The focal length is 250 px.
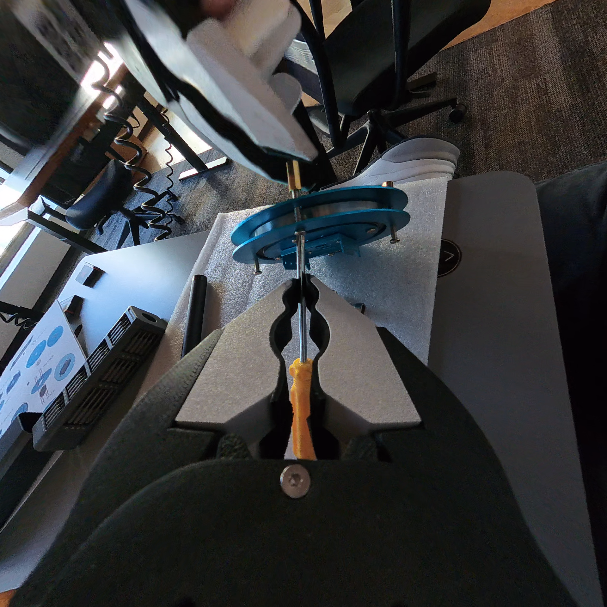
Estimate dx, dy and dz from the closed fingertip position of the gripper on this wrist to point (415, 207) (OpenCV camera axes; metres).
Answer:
(0.096, -0.068, 0.065)

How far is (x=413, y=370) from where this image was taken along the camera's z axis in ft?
0.256

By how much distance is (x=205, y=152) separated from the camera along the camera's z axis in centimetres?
224.9

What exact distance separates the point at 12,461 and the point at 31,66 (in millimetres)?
376

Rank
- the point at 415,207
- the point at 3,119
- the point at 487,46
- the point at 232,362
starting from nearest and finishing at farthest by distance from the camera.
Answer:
1. the point at 232,362
2. the point at 3,119
3. the point at 415,207
4. the point at 487,46

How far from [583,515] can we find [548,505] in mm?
12

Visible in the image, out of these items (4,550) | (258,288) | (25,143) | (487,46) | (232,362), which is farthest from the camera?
(25,143)

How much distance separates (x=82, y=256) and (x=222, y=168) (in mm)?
1804

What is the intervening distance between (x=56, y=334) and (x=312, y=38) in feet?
2.828

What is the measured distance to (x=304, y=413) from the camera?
0.130 meters

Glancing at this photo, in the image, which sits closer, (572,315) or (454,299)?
(454,299)

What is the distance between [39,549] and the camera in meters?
0.259

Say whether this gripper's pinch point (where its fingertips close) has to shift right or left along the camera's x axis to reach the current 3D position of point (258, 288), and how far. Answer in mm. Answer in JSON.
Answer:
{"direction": "left", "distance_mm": 46}

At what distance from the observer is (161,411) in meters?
0.067

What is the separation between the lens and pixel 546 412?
0.134 metres

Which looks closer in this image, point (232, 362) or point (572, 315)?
point (232, 362)

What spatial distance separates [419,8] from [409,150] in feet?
2.935

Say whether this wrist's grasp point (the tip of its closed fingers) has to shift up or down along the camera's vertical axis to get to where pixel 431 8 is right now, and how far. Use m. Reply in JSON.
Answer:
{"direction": "up", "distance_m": 0.873}

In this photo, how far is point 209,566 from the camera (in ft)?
0.132

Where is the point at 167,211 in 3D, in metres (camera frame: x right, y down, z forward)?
(-1.129, -0.765, 2.108)

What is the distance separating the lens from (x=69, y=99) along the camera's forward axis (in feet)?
0.514

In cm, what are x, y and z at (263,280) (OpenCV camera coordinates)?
(-4.2, -2.3, 26.4)

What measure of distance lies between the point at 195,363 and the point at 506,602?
81 millimetres

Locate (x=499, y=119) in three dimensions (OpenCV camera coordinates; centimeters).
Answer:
(80.8, -75.7, 104.7)

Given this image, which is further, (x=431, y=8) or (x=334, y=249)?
(x=431, y=8)

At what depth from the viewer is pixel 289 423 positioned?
0.614ft

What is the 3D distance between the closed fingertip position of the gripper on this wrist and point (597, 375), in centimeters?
31.5
